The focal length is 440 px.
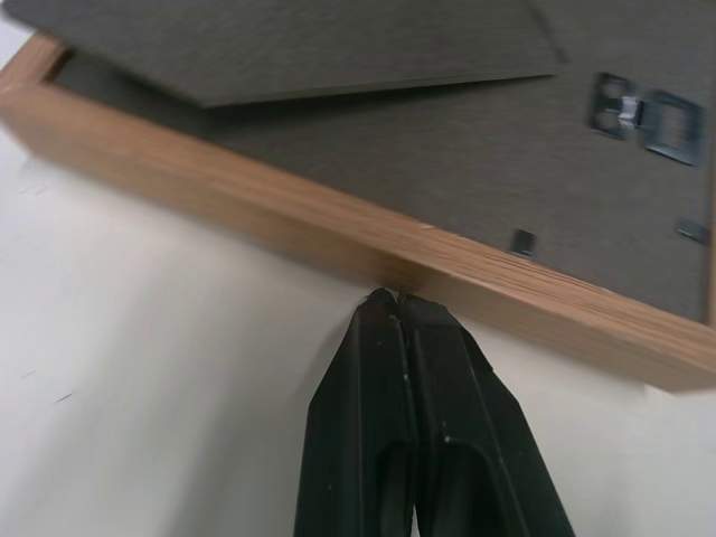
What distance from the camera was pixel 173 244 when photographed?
0.103 meters

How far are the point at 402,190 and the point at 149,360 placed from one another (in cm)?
6.5

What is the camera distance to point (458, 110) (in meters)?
0.101

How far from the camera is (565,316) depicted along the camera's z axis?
87 millimetres

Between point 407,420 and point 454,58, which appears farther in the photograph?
point 454,58

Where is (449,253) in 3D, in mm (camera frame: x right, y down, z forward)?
(18, -3, 87)

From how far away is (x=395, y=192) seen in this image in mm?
92

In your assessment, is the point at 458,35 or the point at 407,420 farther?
the point at 458,35

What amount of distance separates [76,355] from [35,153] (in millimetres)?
49

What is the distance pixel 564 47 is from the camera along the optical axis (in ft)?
0.362

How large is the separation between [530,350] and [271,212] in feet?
0.217

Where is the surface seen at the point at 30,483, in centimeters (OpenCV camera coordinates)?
(-6.3, 4.2, 8.5)

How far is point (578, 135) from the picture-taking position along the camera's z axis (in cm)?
10.6

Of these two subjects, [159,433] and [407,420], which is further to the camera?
[159,433]

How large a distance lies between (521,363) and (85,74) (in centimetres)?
11.0

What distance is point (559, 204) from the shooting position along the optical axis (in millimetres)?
101

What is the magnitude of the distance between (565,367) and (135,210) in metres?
0.107

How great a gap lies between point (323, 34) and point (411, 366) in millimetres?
66

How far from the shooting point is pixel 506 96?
0.343 ft

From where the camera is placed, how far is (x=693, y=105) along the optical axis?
4.39 inches

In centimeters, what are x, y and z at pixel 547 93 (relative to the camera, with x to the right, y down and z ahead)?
(4.6, -4.3, 10.7)
